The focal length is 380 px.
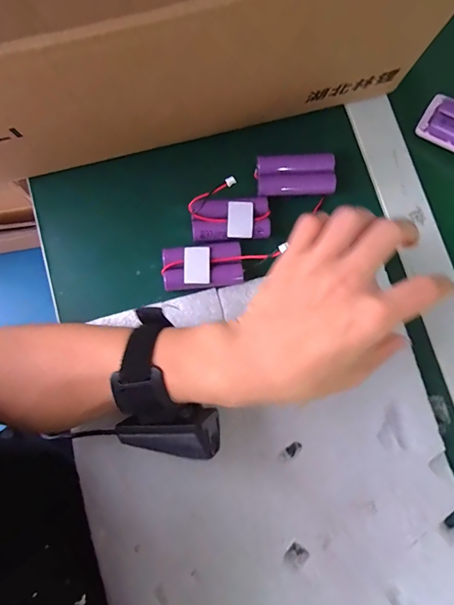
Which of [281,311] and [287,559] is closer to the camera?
[281,311]

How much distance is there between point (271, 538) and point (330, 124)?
1.157 ft

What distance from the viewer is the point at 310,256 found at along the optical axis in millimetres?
238

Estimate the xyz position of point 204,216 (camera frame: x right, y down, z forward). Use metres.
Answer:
(-0.019, -0.073, 0.315)

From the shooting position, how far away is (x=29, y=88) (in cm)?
19.8

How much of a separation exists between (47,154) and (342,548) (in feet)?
1.25

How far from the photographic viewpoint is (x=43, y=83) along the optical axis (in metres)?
0.20

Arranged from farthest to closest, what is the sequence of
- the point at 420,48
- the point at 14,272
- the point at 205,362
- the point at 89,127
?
1. the point at 14,272
2. the point at 420,48
3. the point at 89,127
4. the point at 205,362

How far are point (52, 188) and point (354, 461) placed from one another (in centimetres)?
34.5

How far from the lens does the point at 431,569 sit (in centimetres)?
32.0

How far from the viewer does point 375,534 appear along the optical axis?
31.9 centimetres

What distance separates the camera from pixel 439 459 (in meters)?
0.33

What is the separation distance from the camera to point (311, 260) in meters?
0.24

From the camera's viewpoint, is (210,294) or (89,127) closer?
(89,127)

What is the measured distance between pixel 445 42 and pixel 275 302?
0.40 metres

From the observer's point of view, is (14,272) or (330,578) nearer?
(330,578)

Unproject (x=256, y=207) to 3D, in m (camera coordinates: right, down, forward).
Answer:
(0.025, -0.081, 0.321)

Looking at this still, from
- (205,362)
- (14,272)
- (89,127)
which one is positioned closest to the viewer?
(205,362)

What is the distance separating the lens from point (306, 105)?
1.072 ft

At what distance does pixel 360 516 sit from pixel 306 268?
0.21 metres

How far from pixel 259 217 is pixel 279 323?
4.97 inches

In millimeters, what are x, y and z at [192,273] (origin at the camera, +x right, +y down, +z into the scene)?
(-29, -25, 312)

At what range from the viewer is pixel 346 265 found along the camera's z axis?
0.747ft
